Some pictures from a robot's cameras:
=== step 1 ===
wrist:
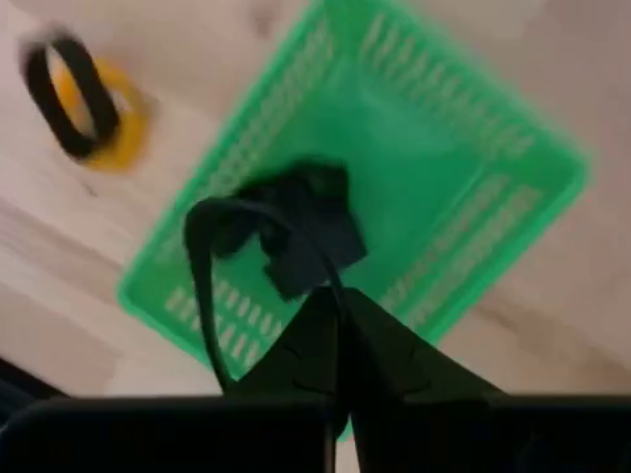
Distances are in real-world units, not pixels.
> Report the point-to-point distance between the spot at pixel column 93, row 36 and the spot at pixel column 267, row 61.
Roughly 0.085 metres
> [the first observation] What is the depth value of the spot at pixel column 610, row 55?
Roughly 0.190 metres
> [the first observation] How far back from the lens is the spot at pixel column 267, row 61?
Roughly 0.198 metres
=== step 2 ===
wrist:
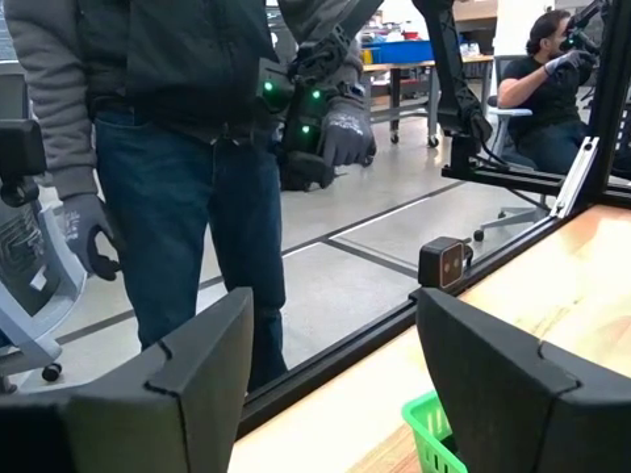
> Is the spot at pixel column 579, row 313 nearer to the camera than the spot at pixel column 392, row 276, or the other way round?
The spot at pixel column 579, row 313
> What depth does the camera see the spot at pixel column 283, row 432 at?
Roughly 0.305 metres
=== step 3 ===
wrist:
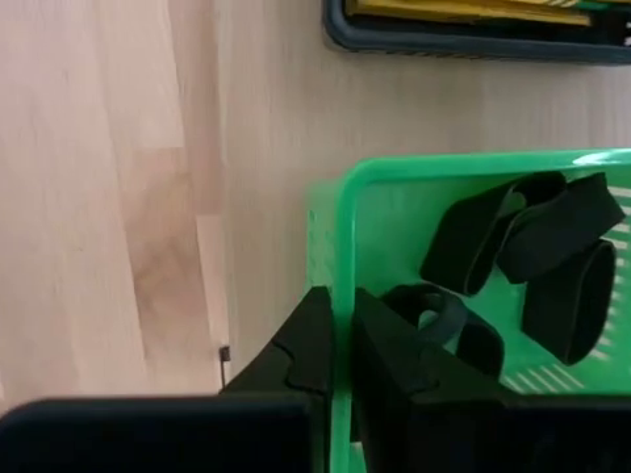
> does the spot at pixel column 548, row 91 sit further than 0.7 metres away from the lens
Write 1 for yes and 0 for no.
0
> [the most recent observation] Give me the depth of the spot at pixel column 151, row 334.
Roughly 0.297 metres
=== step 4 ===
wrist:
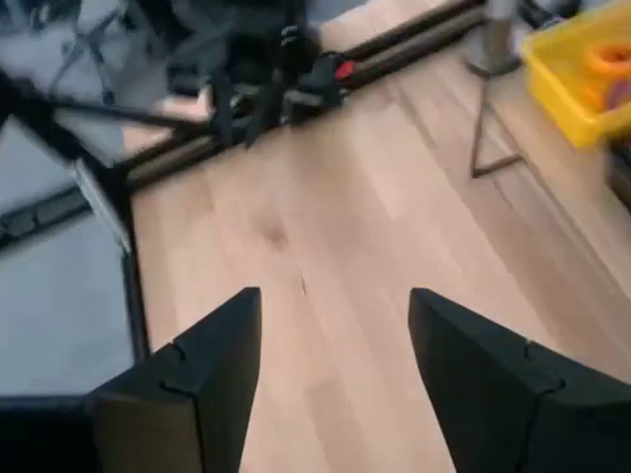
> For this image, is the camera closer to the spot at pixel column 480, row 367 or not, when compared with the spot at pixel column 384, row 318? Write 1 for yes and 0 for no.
1
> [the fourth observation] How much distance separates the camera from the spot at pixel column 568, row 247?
Roughly 0.506 metres
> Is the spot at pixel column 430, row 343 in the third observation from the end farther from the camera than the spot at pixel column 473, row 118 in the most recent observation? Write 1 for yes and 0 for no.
0
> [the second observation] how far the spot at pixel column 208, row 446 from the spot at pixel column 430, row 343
Roughly 0.054 metres
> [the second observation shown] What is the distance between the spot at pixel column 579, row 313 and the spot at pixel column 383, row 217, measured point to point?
Roughly 2.581 metres
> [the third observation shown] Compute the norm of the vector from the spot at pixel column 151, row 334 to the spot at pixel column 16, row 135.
Roughly 0.156 metres
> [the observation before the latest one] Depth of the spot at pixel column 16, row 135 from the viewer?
Roughly 0.260 metres
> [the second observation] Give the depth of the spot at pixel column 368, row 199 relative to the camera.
Roughly 3.367 metres
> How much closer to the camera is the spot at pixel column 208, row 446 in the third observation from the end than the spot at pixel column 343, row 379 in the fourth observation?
0.435 metres
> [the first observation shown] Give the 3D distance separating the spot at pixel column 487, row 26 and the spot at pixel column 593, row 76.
Roughly 0.053 metres
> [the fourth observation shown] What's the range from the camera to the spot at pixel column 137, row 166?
Roughly 0.734 metres
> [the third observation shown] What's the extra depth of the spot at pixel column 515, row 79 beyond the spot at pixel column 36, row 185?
Roughly 0.074 metres
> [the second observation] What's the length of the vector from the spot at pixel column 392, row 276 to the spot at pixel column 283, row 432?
Roughly 1.907 metres
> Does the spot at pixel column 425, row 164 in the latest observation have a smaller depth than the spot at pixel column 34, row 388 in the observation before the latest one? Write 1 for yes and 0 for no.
0
